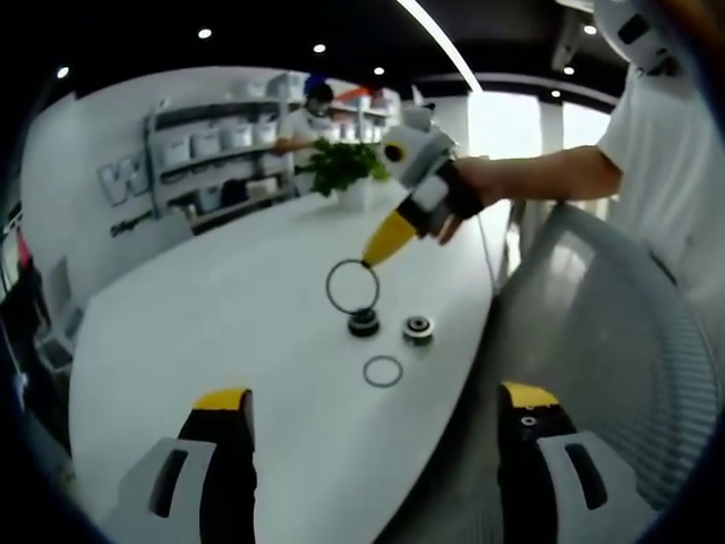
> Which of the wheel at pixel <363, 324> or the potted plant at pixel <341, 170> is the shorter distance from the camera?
the wheel
